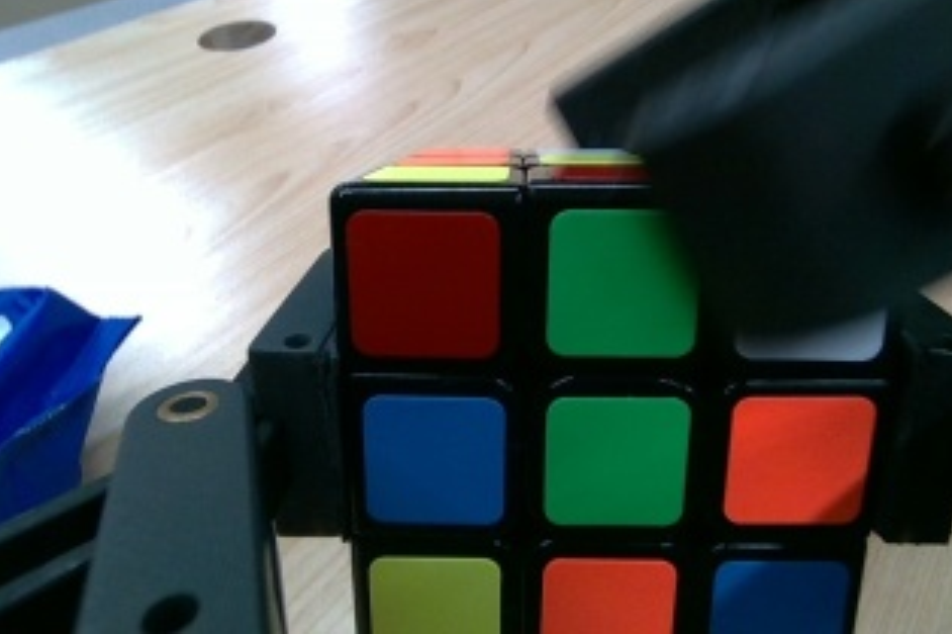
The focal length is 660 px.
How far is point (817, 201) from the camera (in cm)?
5.2
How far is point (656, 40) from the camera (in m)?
0.11
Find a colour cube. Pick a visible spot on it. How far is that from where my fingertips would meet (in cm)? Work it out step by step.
Where the fingertips would meet: pixel (573, 313), depth: about 11.4 cm
Colour cube: pixel (613, 453), depth: about 7.2 cm
Forward = object depth - fingertip depth = 7.2 - 11.4 = -4.2 cm
Right of the fingertips: about 0.1 cm
Down from the fingertips: about 1.3 cm
Distance = sqrt(forward^2 + right^2 + down^2) = sqrt((-4.2)^2 + 0.1^2 + 1.3^2) = 4.4 cm
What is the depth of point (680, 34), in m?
0.11
